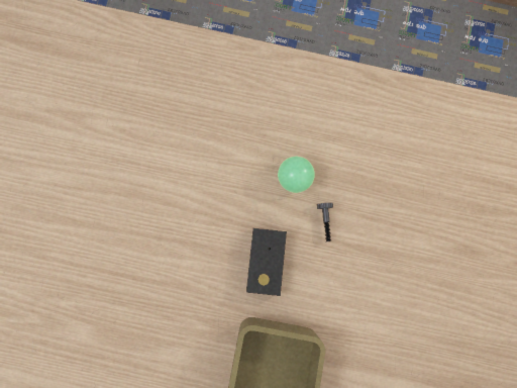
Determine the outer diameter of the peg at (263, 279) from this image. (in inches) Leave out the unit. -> 0.6
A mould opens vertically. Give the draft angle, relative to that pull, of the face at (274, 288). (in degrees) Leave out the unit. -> 89
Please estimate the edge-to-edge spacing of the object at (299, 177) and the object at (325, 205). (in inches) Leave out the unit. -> 1.1
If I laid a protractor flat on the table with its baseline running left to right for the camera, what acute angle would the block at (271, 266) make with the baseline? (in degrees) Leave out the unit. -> 84
